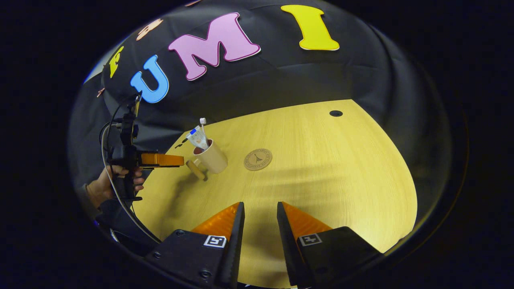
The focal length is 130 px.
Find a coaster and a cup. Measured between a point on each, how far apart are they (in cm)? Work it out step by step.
Coaster: at (258, 159), depth: about 38.7 cm
Cup: at (213, 158), depth: about 38.1 cm
Difference across the image: about 13.9 cm
Depth difference = 38.7 - 38.1 = 0.6 cm
Straight-line distance = sqrt(difference across the image^2 + depth difference^2) = sqrt(13.9^2 + 0.6^2) = 13.9 cm
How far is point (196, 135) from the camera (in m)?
0.330
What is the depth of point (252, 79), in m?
0.486
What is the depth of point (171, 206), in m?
0.343
